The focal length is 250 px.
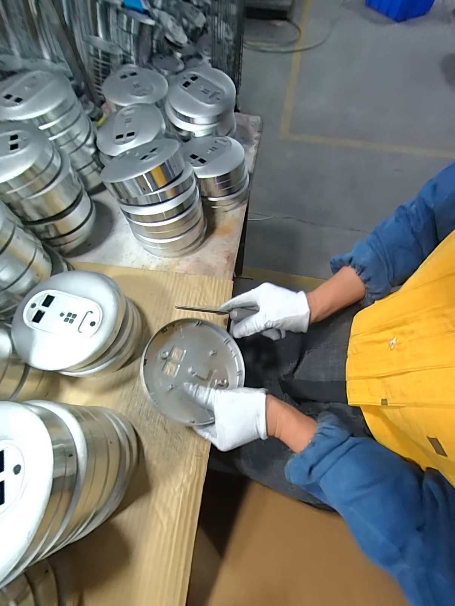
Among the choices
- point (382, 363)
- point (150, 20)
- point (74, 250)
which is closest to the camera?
point (382, 363)

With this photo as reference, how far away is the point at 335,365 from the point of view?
36.2cm

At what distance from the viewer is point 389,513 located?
0.244 meters

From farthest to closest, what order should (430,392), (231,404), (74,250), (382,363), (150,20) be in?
(150,20) → (74,250) → (231,404) → (382,363) → (430,392)

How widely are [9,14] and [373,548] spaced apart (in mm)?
1880

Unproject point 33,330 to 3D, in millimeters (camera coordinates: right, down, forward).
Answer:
(-245, 34, 317)

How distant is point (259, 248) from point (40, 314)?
3.610ft

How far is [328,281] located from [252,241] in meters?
1.008

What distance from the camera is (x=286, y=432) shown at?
0.979ft

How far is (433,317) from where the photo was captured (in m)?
0.210

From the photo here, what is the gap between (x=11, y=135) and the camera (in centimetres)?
36.6

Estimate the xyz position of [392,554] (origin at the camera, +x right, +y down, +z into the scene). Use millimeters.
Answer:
(154, 235, 235)

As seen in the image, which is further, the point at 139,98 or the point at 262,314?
the point at 139,98

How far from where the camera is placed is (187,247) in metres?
0.471

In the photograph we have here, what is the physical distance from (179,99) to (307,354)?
54.0cm

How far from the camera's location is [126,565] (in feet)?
0.968

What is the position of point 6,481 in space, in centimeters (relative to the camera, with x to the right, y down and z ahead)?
(-17.5, 14.2, 20.0)

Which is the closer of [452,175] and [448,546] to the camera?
[448,546]

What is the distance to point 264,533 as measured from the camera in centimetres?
43.4

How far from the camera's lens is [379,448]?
293mm

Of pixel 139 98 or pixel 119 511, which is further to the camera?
pixel 139 98

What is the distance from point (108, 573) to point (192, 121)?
27.89 inches

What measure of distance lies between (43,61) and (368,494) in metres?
1.718
